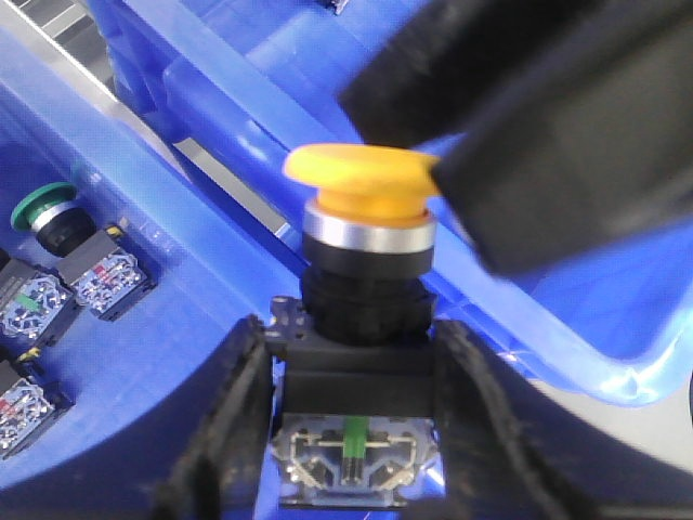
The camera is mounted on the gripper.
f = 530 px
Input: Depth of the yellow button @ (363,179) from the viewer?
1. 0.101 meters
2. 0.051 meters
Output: 1.
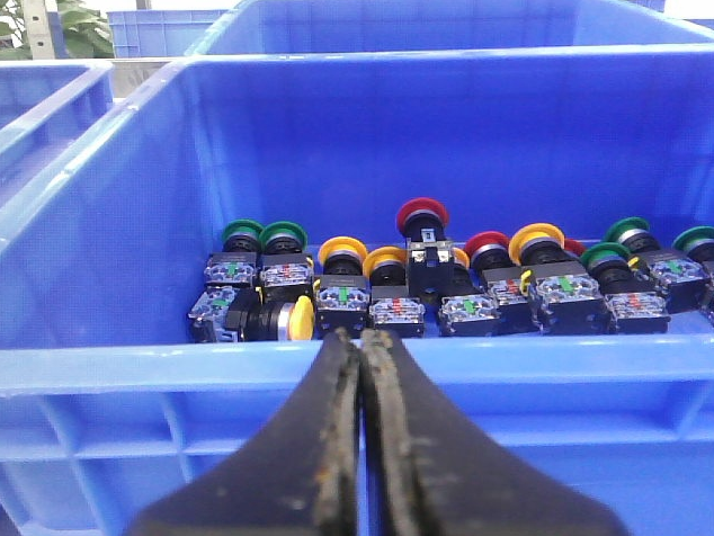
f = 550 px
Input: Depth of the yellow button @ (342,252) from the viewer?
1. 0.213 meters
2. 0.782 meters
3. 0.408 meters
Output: 3.
